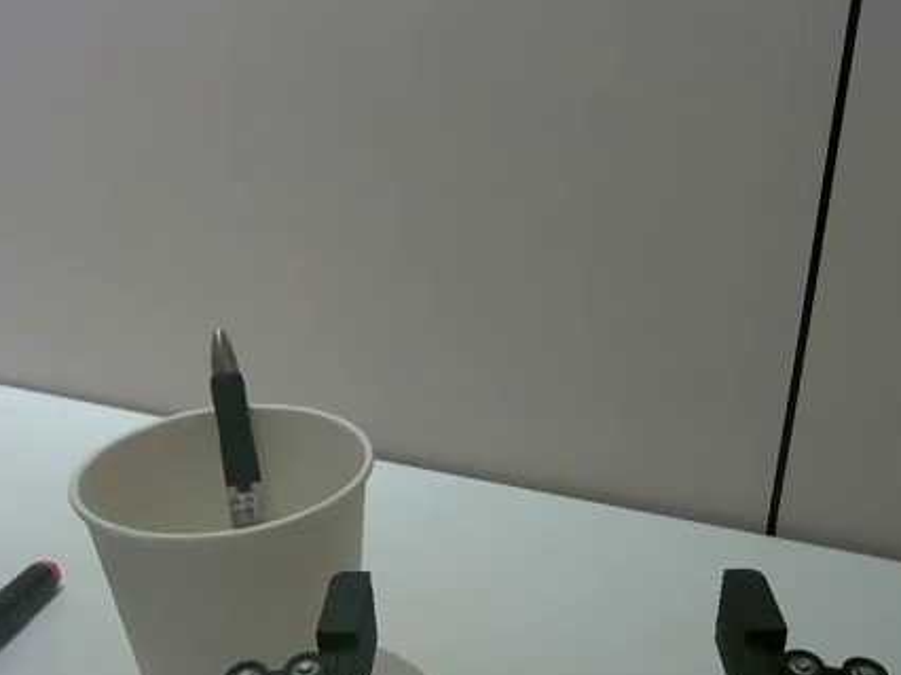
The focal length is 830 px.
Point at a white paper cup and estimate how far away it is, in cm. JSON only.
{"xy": [210, 597], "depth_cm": 22.4}
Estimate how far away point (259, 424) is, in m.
0.29
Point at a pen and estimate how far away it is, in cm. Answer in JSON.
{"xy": [225, 375], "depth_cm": 28.2}
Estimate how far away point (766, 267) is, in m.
0.39
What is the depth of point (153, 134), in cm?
48.0
